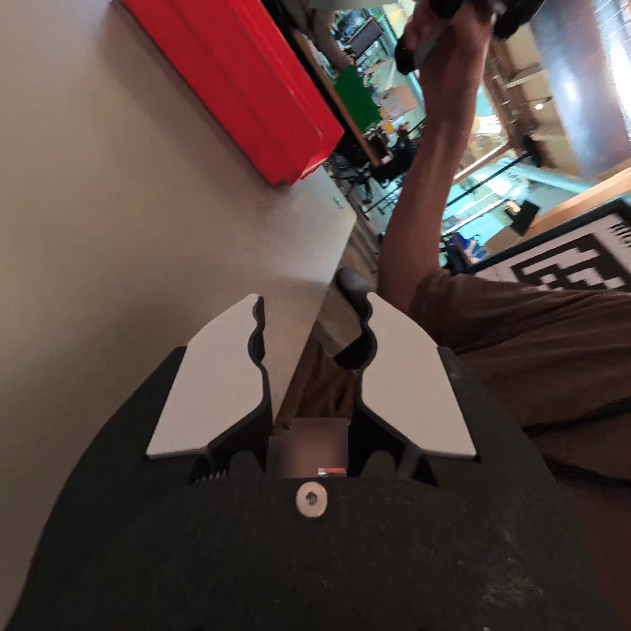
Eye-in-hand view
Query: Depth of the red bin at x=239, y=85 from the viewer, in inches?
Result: 12.8 inches from the camera.
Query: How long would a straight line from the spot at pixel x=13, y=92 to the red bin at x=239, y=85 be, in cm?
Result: The distance is about 22.9 centimeters.
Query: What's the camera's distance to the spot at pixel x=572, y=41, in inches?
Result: It's 111.2 inches away.
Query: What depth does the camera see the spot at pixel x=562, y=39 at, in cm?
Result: The spot at pixel x=562, y=39 sits about 284.0 centimeters away.
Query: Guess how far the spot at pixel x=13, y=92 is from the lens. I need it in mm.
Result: About 173 millimeters from the camera.
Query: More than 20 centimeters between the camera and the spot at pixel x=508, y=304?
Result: yes
